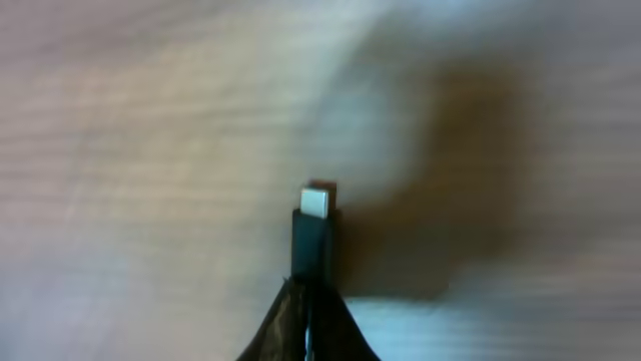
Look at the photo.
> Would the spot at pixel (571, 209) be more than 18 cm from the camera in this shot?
No
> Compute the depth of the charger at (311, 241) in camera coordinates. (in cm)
Roughly 8.9 cm
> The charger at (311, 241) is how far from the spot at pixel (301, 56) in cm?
Roughly 4.9 cm
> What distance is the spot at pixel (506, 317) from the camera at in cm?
Roughly 9.0 cm
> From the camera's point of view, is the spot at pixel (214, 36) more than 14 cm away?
No
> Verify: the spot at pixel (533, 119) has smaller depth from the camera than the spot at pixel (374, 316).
Yes
